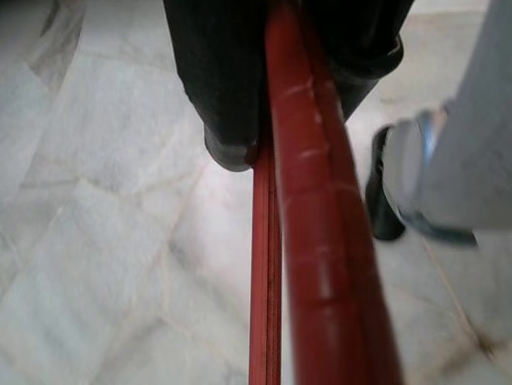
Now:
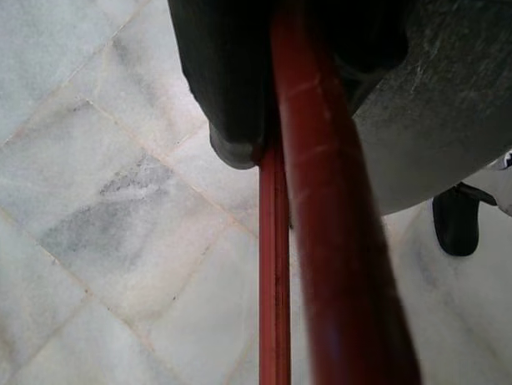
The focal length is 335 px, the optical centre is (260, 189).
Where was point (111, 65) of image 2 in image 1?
[166, 260]
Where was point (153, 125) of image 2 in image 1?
[224, 319]
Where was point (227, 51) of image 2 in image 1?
on the gripper
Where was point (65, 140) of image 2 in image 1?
[143, 352]
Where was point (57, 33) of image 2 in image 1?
[109, 239]
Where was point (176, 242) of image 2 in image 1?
out of view
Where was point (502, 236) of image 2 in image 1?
out of view
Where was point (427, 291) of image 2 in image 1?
out of view
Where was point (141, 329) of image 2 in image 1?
out of view
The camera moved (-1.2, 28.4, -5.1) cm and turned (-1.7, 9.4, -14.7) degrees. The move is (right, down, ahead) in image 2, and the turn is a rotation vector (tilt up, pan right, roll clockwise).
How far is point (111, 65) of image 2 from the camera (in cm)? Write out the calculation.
In image 1: (166, 260)
Lens distortion: small
With the camera's turn undone = (166, 260) rotated by (1.7, -9.4, 14.7) degrees = (89, 219)
Shift in y = 219 - 65 = 154 px
Pixels from centre = 219 - 189 = 30 px
Depth = (focal length · move down - pixels from centre · move ahead) / shift = (335 · 28.4 - 30 · (-5.1)) / 154 = (9514 - (-153)) / 154 = 9667 / 154 = 62.8 cm
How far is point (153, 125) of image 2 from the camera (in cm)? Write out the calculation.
In image 1: (224, 319)
Lens distortion: small
With the camera's turn undone = (224, 319) rotated by (1.7, -9.4, 14.7) degrees = (136, 292)
Shift in y = 292 - 125 = 167 px
Pixels from centre = 292 - 189 = 103 px
Depth = (focal length · move down - pixels from centre · move ahead) / shift = (335 · 28.4 - 103 · (-5.1)) / 167 = (9514 - (-525.3)) / 167 = 10039.3 / 167 = 60.1 cm
